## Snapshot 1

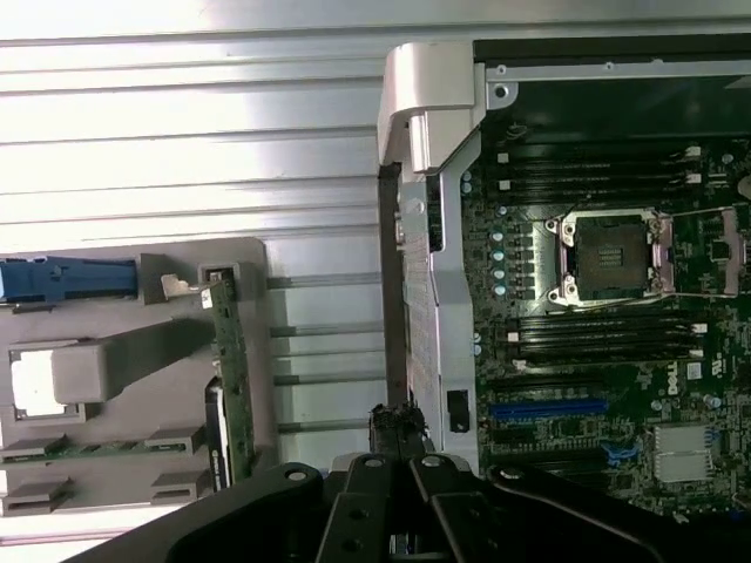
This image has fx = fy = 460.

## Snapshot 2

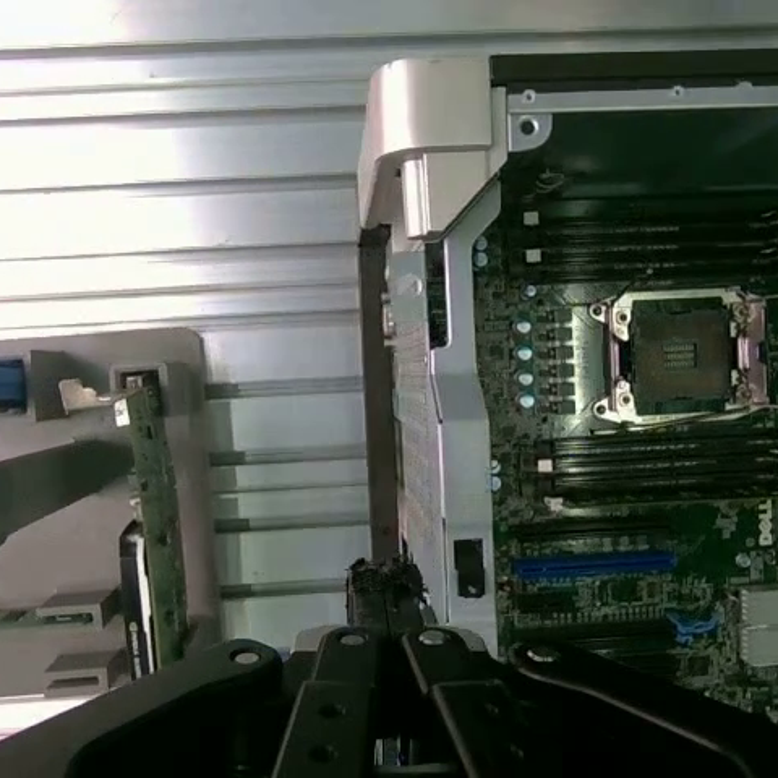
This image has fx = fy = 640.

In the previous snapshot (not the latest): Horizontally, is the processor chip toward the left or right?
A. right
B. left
A. right
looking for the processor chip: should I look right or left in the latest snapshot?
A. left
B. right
B. right
